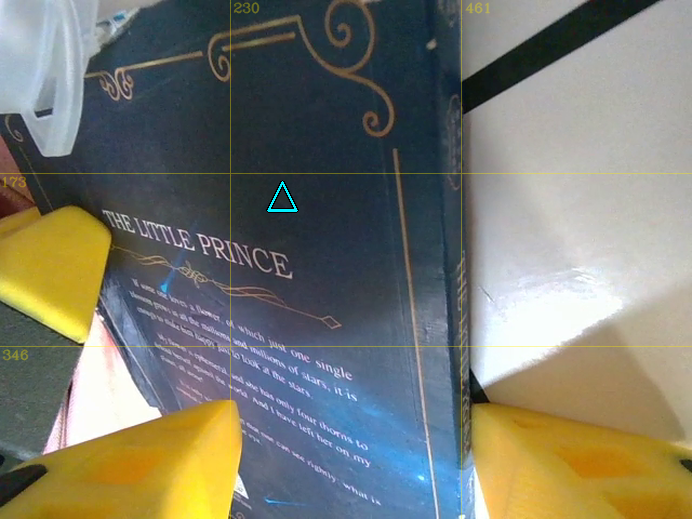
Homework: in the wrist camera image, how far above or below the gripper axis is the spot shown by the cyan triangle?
0.048 m up
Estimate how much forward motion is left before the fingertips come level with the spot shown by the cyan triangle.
0.008 m
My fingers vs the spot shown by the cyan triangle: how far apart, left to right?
0.014 m left
